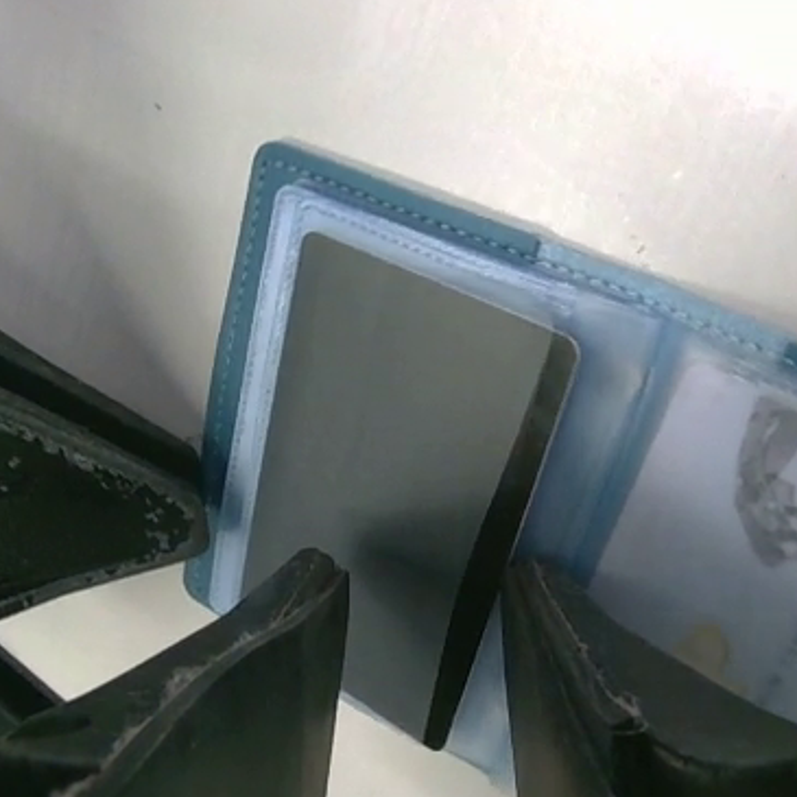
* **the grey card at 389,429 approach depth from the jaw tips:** 2.2 cm
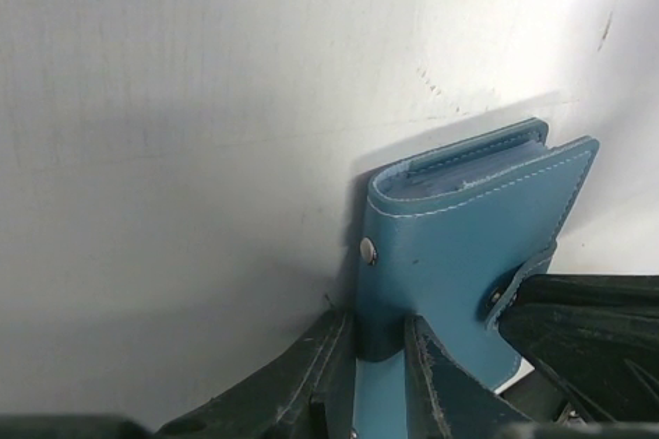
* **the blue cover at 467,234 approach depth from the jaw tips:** 1.2 cm
